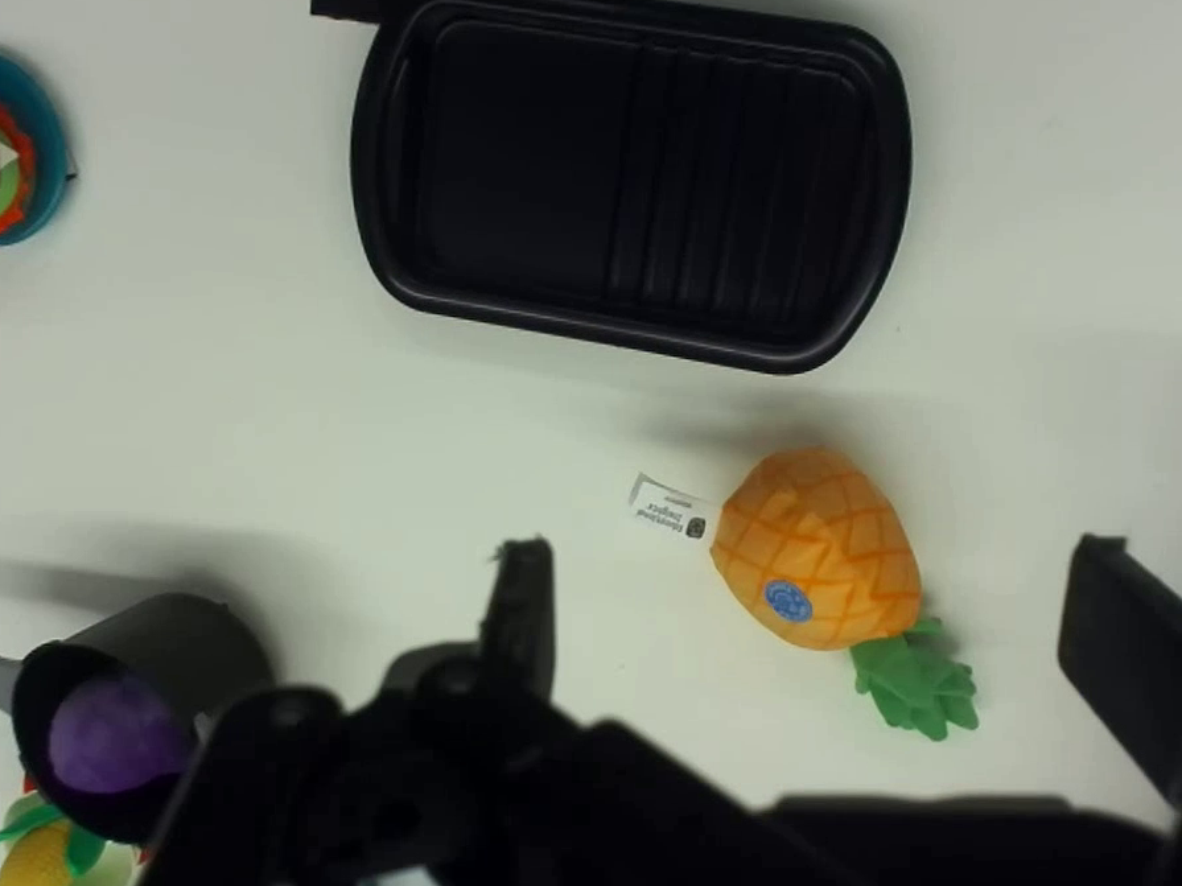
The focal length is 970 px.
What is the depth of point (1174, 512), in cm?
46.7
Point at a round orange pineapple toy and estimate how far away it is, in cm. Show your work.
Pixel: (810, 549)
Opposite edges: (751, 473), (882, 637)
Size in pixels = sqrt((882 - 751)^2 + (637 - 473)^2) = 210 px
Physical size: about 9.1 cm
Depth = focal length * physical size / size in pixels = 970 * 9.1 / 210 = 42.0 cm
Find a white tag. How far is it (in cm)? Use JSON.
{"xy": [670, 510], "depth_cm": 50.6}
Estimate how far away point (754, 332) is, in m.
0.460
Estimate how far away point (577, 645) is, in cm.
53.6
